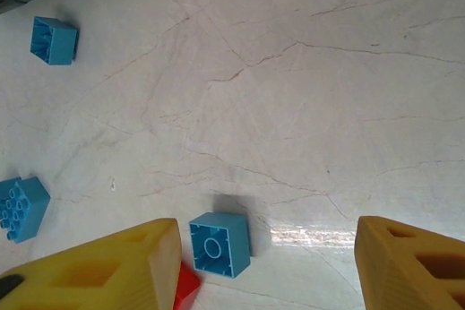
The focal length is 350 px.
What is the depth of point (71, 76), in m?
0.31
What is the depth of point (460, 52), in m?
0.16
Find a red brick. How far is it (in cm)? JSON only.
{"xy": [185, 287], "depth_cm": 24.2}
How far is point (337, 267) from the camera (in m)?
0.20
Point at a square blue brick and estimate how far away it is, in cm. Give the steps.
Pixel: (219, 244)
Edges: (217, 213), (224, 275)
Apparent size = √((224 − 217)² + (275 − 213)²) = 62 px
Real size ≈ 3.7 cm
Distance from the camera = focal length × real size / apparent size = 350 × 3.7 / 62 = 20.9 cm
